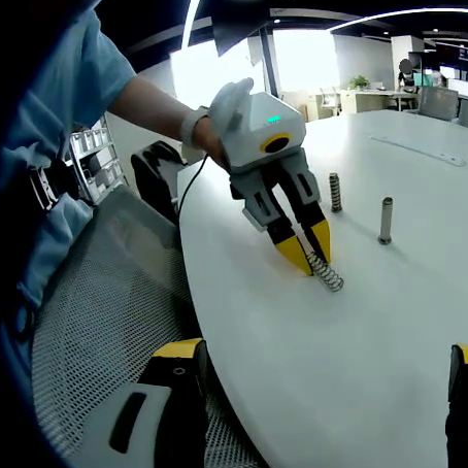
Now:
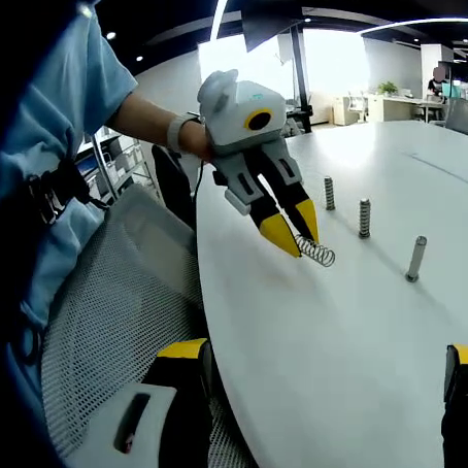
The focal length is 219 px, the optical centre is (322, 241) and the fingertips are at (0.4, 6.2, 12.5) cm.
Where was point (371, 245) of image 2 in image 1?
[344, 218]
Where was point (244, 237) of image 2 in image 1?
[231, 232]
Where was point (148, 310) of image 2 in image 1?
[135, 299]
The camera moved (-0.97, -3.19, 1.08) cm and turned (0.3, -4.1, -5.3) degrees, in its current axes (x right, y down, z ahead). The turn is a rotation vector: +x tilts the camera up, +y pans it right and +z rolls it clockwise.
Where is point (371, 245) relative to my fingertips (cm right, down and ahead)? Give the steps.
In image 1: (344, 218)
Lens distortion: small
With the camera's turn undone = (344, 218) rotated by (-0.3, 4.1, 5.3) degrees = (362, 222)
Disparity in y = 222 - 245 = -23 px
Pixels from centre = 222 - 241 = -19 px
Depth = (focal length · move down - pixels from centre · move ahead) / disparity = (219 · (-3.19) - (-19) · 1.08) / (-23) = (-698.61 - (-20.52)) / (-23) = -678.09 / (-23) = 29.5 cm
Right of the camera = (x - centre x) · depth / focal length = (371 - 322) · 29.5 / 219 = 6.6 cm
Down from the camera = (y - centre y) · depth / focal length = (245 - 241) · 29.5 / 219 = 0.5 cm
Offset = (right, down, depth) - fingertips = (6.6, 0.5, 29.5) - (0.4, 6.2, 12.5) = (6.2, -5.7, 17.0) cm
Is that point where the fingertips would close? no
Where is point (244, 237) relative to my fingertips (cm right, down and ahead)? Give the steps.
In image 1: (231, 232)
Lens distortion: too large to triangulate
Estimated depth ≈ 33.1 cm
Right of the camera ≈ -12.4 cm
Down from the camera ≈ -0.6 cm
Offset = (right, down, depth) - fingertips = (-12.4, -0.6, 33.1) - (0.4, 6.2, 12.5) = (-12.8, -6.8, 20.6) cm
Is that point where the fingertips would close? no
